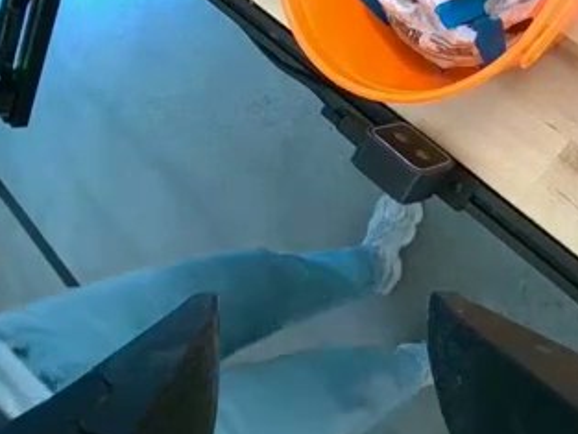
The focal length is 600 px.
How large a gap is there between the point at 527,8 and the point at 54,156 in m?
2.21

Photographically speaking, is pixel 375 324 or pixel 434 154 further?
pixel 375 324

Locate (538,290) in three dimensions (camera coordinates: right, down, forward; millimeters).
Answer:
(478, 142, 1163)

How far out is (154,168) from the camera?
189.8 centimetres

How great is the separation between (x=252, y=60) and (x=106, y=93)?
0.66 meters

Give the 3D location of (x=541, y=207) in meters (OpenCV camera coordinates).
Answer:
(0.151, -0.006, 0.362)

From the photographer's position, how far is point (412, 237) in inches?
52.56

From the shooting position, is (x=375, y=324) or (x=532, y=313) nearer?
(x=532, y=313)

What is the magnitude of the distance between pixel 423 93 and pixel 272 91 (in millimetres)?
1318

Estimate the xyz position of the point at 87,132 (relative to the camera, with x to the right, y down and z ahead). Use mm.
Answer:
(-711, -300, 2098)

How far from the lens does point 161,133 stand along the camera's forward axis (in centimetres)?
185.3

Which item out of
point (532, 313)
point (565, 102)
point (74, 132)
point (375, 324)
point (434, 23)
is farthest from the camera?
point (74, 132)

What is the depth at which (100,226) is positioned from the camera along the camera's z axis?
214.0 cm

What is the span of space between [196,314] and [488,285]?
1.22 meters

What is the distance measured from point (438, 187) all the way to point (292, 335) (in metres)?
1.26

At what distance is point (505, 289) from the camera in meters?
1.21

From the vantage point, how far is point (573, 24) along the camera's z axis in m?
0.34

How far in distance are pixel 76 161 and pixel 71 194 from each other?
0.14m

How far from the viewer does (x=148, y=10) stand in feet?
5.90

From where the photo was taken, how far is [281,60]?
45.9 cm

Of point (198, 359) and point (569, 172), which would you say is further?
point (569, 172)

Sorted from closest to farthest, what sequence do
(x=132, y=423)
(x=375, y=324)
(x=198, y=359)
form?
(x=132, y=423)
(x=198, y=359)
(x=375, y=324)

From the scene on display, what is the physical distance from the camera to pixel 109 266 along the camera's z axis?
214.0 centimetres
